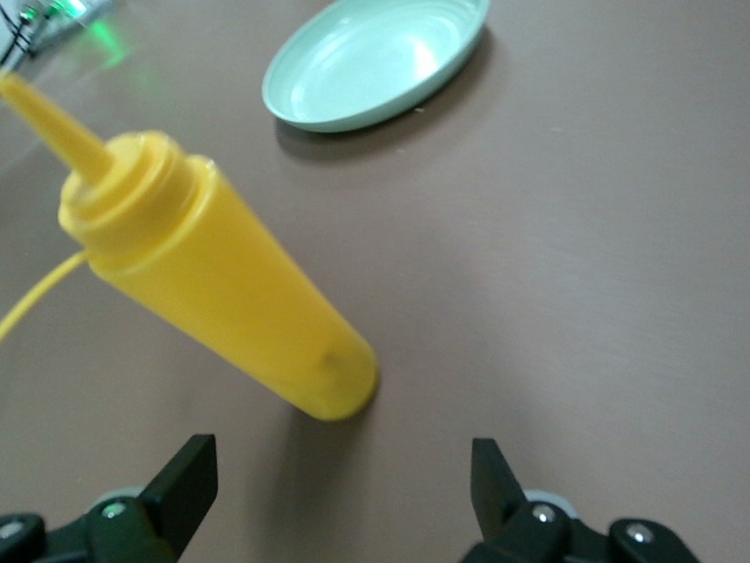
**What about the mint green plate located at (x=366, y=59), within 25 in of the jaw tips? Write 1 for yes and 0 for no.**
1

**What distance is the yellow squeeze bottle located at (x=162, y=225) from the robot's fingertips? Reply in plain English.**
Measured at the fingertips, my distance to the yellow squeeze bottle located at (x=162, y=225) is 3.9 in.

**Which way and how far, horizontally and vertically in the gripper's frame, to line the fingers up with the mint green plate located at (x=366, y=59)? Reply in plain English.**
To center the mint green plate located at (x=366, y=59) on the tool axis, the gripper moves 0.1 in right and 8.9 in up.

